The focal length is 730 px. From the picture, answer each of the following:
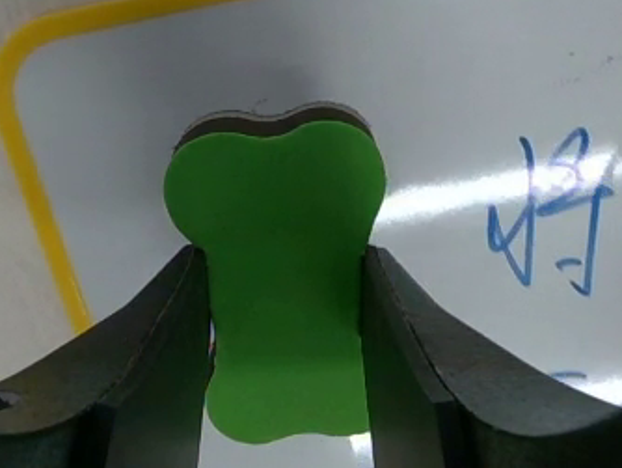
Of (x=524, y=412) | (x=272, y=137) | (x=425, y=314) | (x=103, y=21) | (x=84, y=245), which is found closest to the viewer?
(x=524, y=412)

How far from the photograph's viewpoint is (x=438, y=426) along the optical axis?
6.9 cm

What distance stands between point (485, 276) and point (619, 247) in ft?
0.116

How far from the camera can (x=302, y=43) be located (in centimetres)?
17.0

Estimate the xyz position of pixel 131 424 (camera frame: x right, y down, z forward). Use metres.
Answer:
(-0.019, 0.019, 0.076)

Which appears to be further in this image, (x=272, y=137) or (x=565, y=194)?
(x=565, y=194)

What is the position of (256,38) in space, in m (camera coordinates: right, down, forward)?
(-0.013, -0.046, 0.169)

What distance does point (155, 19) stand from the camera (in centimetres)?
16.7

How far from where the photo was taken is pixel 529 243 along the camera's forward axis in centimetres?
19.2

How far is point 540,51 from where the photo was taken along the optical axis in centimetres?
17.1

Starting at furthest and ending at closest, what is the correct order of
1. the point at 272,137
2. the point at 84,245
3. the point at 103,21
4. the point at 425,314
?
1. the point at 84,245
2. the point at 103,21
3. the point at 272,137
4. the point at 425,314

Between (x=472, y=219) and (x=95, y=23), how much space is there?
105mm

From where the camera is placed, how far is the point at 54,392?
0.077 metres

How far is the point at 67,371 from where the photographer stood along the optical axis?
85 millimetres

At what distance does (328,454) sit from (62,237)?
10.0 cm

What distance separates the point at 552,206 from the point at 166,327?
4.73 inches

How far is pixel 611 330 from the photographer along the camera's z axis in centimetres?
20.3

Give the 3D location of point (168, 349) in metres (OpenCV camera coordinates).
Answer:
(-0.019, 0.015, 0.096)

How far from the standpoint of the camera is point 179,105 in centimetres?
17.6

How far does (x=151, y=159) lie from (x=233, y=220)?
57mm

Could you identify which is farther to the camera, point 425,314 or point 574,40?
point 574,40

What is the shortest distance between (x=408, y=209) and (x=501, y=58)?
0.143ft

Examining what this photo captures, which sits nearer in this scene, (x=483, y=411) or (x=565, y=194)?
(x=483, y=411)
